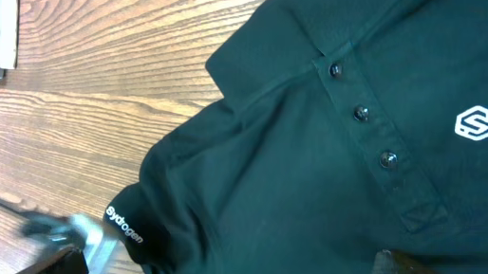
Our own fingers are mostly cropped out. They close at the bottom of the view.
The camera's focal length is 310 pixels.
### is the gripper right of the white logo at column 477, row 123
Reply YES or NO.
NO

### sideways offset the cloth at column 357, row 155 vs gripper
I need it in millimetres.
Approximately 87 millimetres right.

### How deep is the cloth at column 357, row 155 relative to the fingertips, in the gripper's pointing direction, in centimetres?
11.9 centimetres along the approach axis.

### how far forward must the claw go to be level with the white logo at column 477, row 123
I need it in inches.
3.9 inches more.

